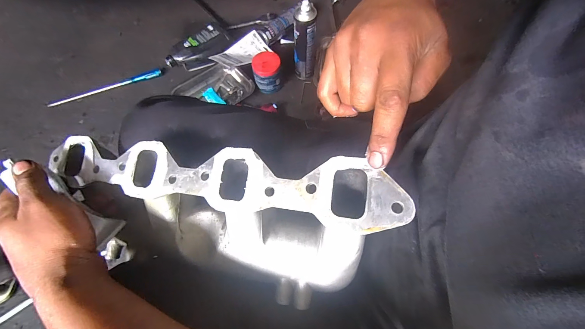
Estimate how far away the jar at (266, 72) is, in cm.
85.7
